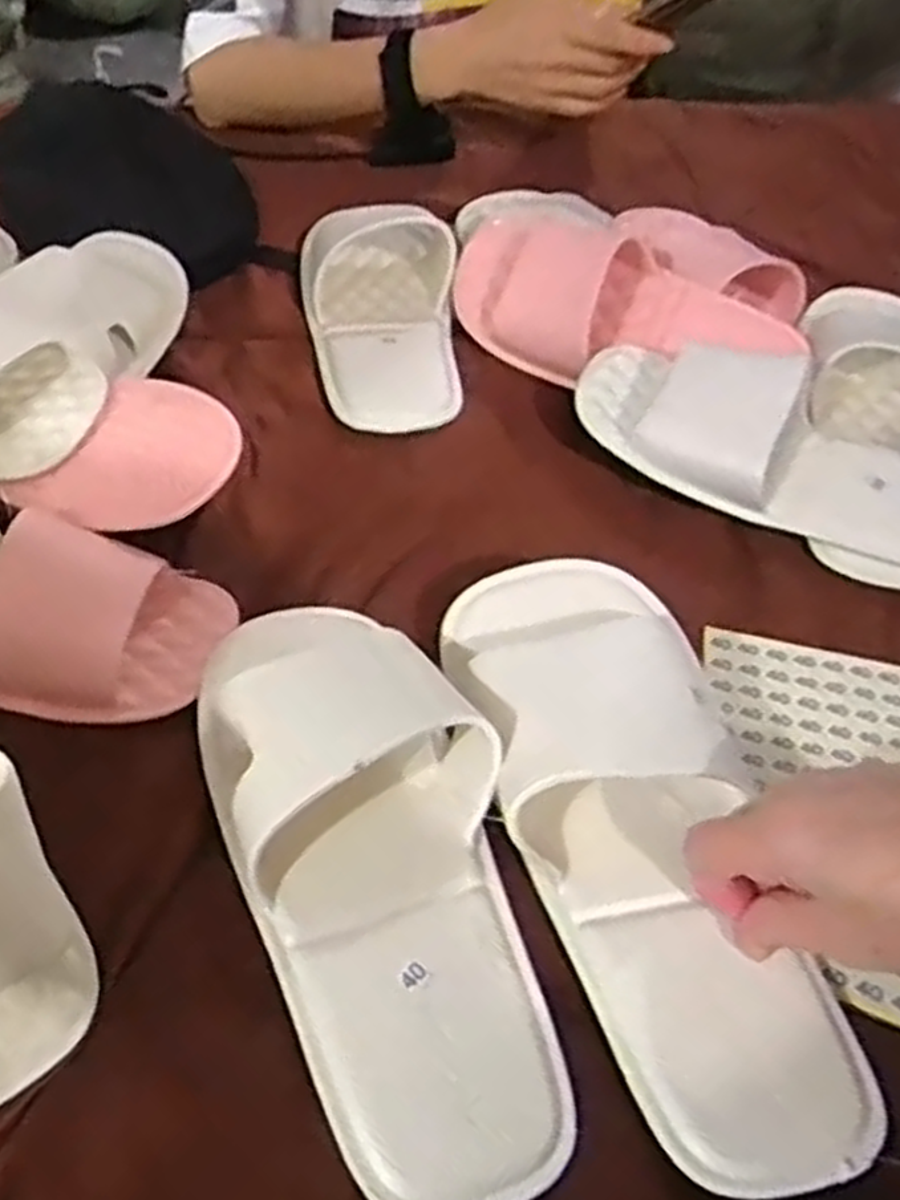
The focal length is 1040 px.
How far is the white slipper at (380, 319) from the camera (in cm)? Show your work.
Edge pixels: (382, 204), (380, 435)
Actual size across the view ≈ 15.8 cm
Size in the image = √((382 − 380)² + (435 − 204)²) = 231 px
Distance = focal length × actual size ÷ size in the image = 1040 × 15.8 ÷ 231 = 71.1 cm
